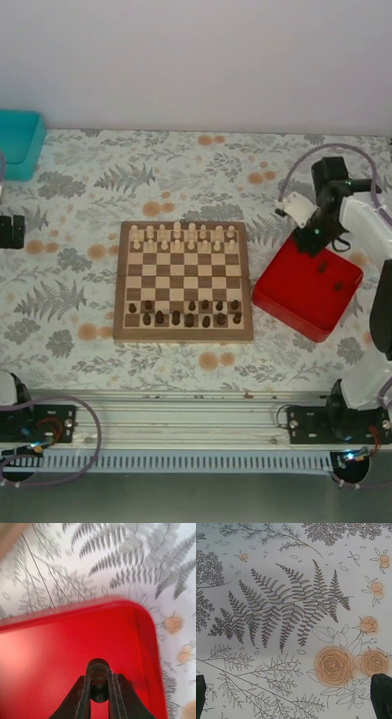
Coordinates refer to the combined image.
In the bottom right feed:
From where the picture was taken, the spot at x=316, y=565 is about 8 inches away.
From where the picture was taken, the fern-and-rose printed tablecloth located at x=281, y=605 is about 8 inches away.
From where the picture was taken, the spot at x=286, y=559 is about 8 inches away.
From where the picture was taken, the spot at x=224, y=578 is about 8 inches away.
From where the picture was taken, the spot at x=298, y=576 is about 8 inches away.
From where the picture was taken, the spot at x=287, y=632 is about 7 inches away.
